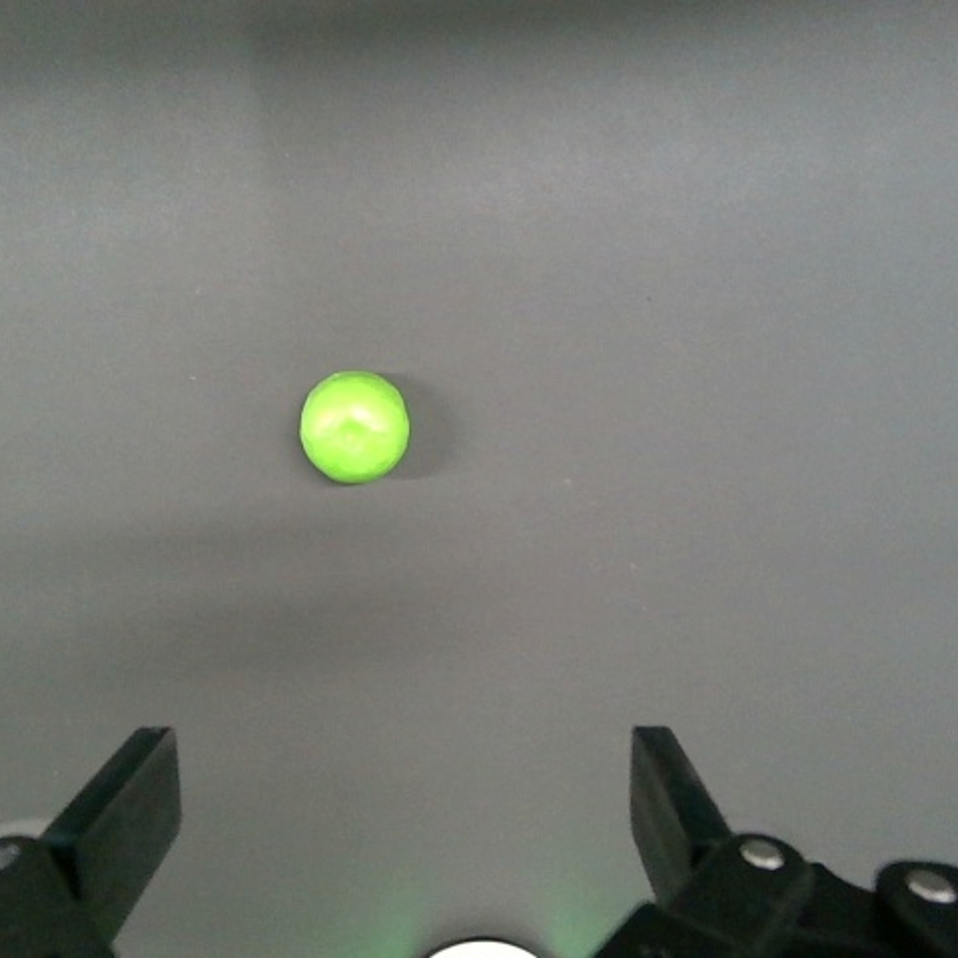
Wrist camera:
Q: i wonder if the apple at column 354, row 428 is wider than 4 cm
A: yes
